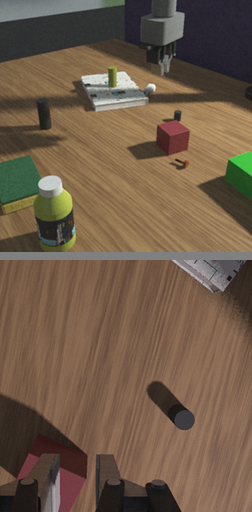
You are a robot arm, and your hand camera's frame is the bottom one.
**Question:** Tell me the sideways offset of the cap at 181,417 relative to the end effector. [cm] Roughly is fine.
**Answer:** Probably 8 centimetres to the right.

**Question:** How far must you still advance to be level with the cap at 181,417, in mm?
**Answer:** Estimated 125 millimetres.

